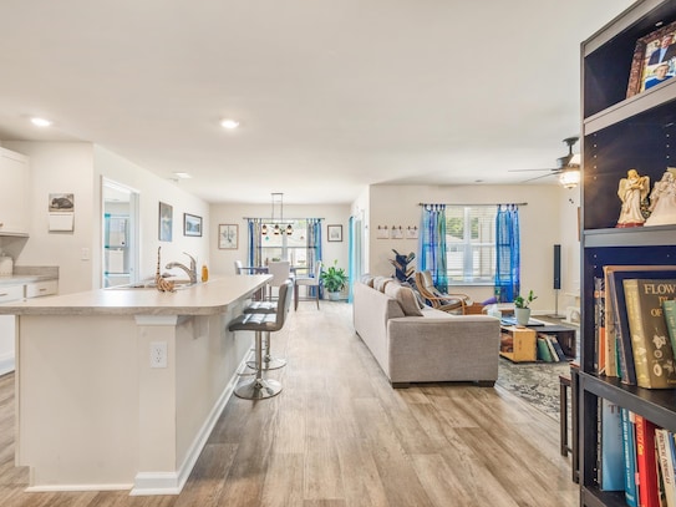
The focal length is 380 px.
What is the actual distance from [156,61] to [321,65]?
3.52ft

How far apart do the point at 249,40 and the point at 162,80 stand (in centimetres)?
86

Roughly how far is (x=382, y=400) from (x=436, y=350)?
2.21ft

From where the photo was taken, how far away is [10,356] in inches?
138

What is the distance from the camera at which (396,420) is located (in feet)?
8.89

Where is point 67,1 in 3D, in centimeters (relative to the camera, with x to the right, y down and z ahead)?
(-134, -124, 179)

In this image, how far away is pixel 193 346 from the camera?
2.14 m

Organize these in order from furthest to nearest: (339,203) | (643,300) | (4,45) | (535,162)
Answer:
(339,203), (535,162), (4,45), (643,300)

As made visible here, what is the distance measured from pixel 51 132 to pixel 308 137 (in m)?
2.59

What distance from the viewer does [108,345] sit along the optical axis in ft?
6.11

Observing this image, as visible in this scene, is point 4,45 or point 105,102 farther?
point 105,102

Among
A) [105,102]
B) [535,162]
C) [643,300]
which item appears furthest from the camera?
[535,162]

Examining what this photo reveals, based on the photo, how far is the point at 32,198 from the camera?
3.95 meters

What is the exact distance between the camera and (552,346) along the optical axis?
4.17 meters

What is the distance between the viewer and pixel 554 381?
3.57 m

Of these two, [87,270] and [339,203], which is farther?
[339,203]

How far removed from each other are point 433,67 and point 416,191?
4.37m

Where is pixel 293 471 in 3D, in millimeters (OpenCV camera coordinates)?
(-250, 1197, 2050)

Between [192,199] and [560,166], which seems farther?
[192,199]

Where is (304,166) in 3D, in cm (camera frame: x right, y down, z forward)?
(-48, -122, 524)

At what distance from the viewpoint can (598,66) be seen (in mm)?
1164

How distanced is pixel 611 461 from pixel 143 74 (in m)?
3.12

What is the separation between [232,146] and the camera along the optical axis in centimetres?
426
